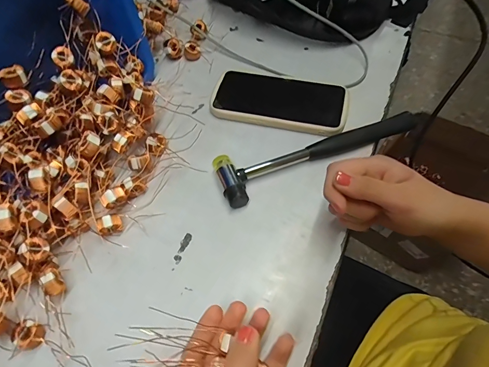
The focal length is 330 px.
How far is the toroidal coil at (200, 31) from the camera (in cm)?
48.9
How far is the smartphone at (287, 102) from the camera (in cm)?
41.6
